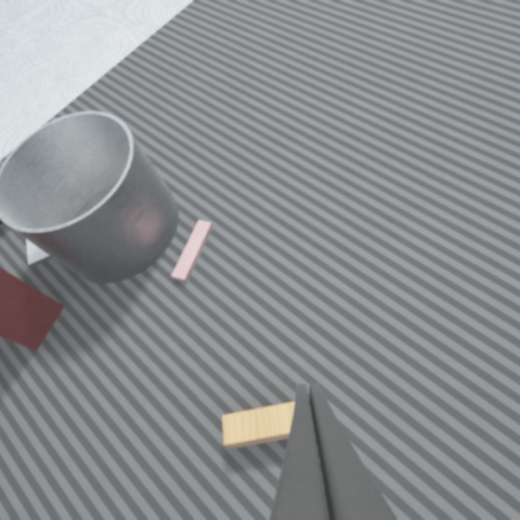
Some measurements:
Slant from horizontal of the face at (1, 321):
90 deg
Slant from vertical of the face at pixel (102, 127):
0 deg
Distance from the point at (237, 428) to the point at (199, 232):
7.9 in
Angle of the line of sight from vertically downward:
31 deg
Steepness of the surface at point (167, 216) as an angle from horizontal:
89 deg
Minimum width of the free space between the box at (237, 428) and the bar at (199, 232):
5.5 in
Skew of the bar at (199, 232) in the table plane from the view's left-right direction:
69 deg
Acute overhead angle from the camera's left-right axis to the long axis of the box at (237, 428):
7 deg
